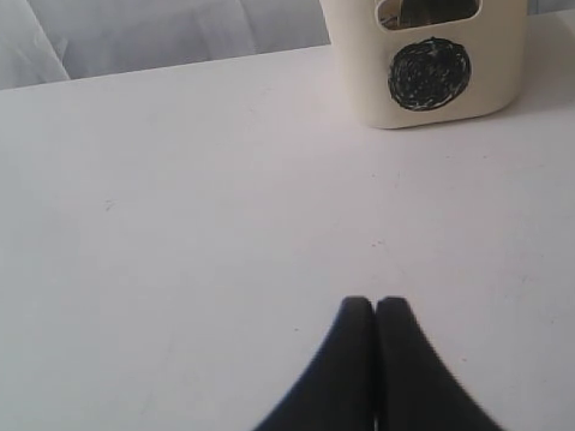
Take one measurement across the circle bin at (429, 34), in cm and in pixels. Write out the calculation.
True size ≈ 15.9 cm
Opposite edges: (327, 24), (526, 24)
Apparent size = 526 - 327 = 199 px
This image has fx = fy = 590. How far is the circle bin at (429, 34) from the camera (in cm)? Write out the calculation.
Depth = focal length × true size / apparent size = 590 × 15.9 / 199 = 47.1 cm
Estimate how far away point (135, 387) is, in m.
0.324
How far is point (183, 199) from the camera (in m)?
0.478
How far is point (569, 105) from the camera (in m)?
0.508
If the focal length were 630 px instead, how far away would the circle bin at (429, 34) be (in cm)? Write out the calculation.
Depth = focal length × true size / apparent size = 630 × 15.9 / 199 = 50.3 cm
